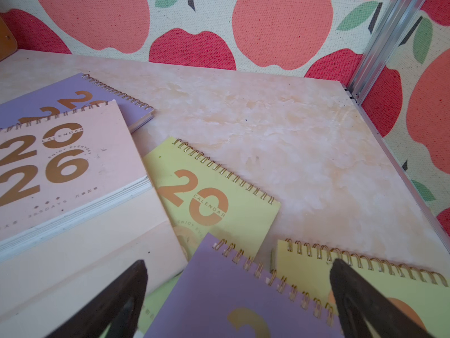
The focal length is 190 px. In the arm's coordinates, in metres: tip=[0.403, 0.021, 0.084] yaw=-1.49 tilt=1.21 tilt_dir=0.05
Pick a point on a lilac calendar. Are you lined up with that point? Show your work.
Lilac calendar: at (225, 299)
Where the gripper would land, going straight down: (230, 292)
Error right in the picture ≈ -0.003 m
Error up in the picture ≈ -0.004 m
Picture right, in the arm's axes = (cos(yaw), sin(yaw)) = (cos(-1.49), sin(-1.49)) = (0.081, -0.997)
Picture up, in the arm's axes = (-sin(yaw), cos(yaw)) = (0.997, 0.081)
Move = error right · picture right + error up · picture up = -0.003 · (0.081, -0.997) + (-0.004) · (0.997, 0.081) = (-0.004, 0.003) m
Goal = tip + move = (0.403, 0.021) + (-0.004, 0.003) = (0.399, 0.024) m
Length of the move = √((-0.004)² + 0.003²) = 0.005 m
Lined up (within 0.02 m)? 0.005 < 0.02, so yes
